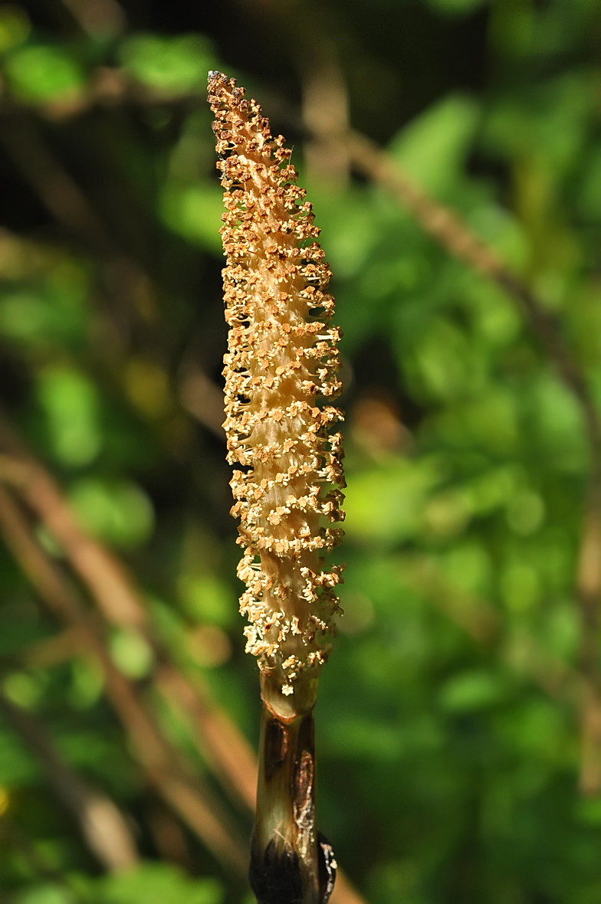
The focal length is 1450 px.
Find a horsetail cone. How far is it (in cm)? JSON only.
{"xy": [277, 402], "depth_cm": 13.5}
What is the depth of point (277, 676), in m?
0.138
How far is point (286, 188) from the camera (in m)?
0.134
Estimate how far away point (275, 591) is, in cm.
13.7
